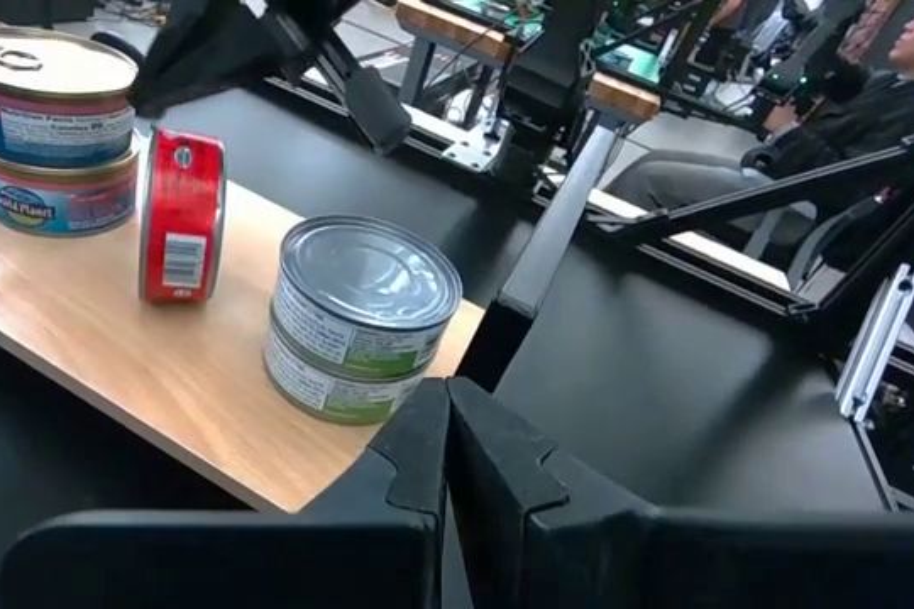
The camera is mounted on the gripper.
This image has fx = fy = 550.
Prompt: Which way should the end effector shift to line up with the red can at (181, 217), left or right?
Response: left

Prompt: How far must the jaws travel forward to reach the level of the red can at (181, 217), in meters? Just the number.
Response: 0.143

